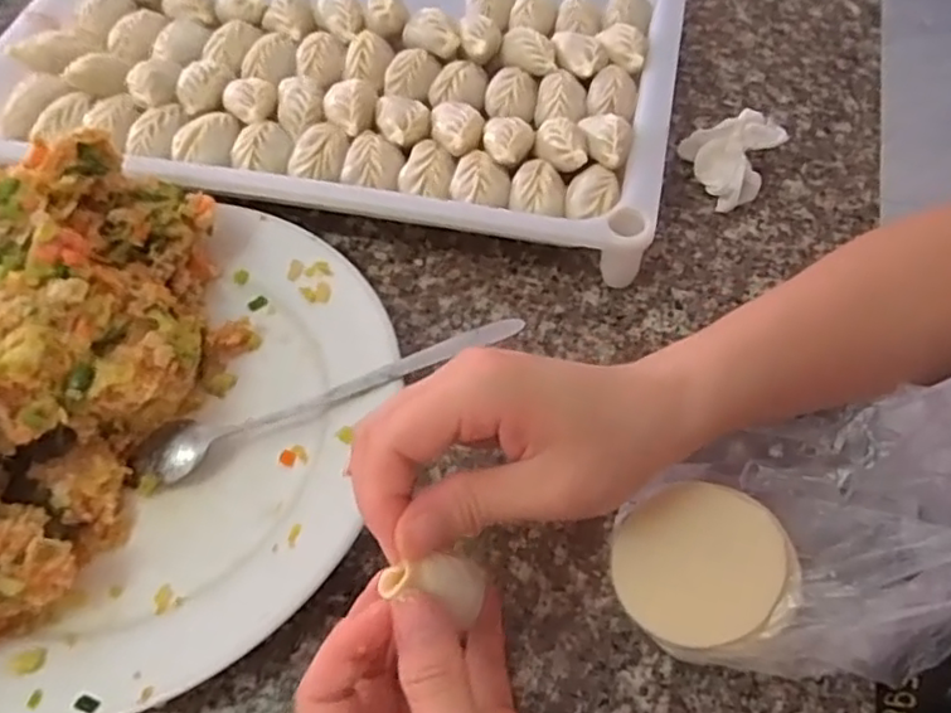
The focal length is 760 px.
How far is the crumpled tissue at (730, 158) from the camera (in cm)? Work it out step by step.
Edge pixels: (697, 181), (782, 126)
Actual span across the line of sight: about 6.0 cm
Span in pixels = sqrt((782 - 697)^2 + (181 - 126)^2) = 101 px
Distance from the camera = focal length * actual span / span in pixels = 760 * 6.0 / 101 = 45.1 cm
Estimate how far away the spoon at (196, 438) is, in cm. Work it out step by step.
Edge pixels: (138, 480), (509, 318)
Actual span across the line of sight: about 18.5 cm
Span in pixels = sqrt((509 - 138)^2 + (480 - 318)^2) = 405 px
Distance from the camera = focal length * actual span / span in pixels = 760 * 18.5 / 405 = 34.7 cm
